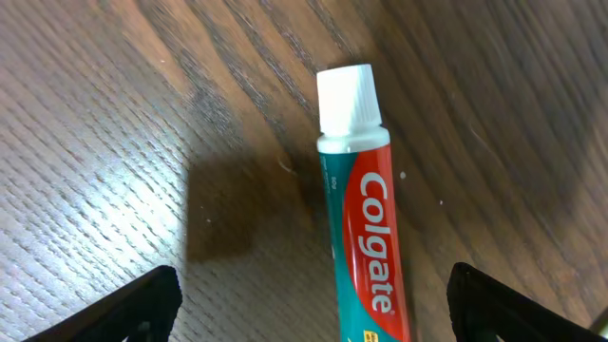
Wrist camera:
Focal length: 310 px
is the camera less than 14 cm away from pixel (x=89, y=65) yes
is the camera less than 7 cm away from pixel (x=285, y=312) no
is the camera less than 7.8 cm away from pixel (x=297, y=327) no
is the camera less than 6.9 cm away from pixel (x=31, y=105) no
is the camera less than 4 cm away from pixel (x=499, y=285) no
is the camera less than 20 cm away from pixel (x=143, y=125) yes
